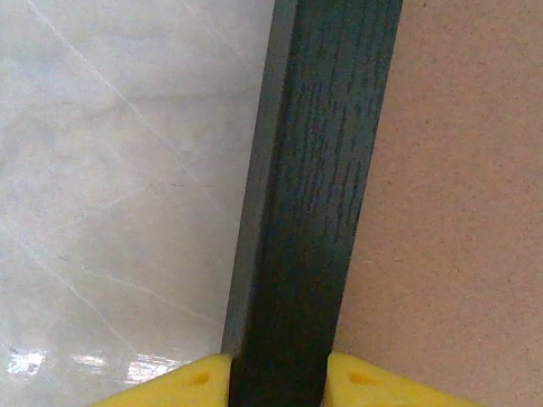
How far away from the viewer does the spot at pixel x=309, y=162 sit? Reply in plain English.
Seen from the camera, the spot at pixel x=309, y=162 lies at a depth of 0.078 m.
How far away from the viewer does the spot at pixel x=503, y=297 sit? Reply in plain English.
Seen from the camera, the spot at pixel x=503, y=297 lies at a depth of 0.125 m.
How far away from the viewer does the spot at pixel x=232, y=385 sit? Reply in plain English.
Seen from the camera, the spot at pixel x=232, y=385 lies at a depth of 0.081 m.
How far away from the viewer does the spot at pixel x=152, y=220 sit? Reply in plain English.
Seen from the camera, the spot at pixel x=152, y=220 lies at a depth of 0.099 m.
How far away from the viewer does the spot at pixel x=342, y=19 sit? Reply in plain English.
Seen from the camera, the spot at pixel x=342, y=19 lies at a depth of 0.076 m.
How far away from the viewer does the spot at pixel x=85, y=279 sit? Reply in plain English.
Seen from the camera, the spot at pixel x=85, y=279 lies at a depth of 0.099 m.
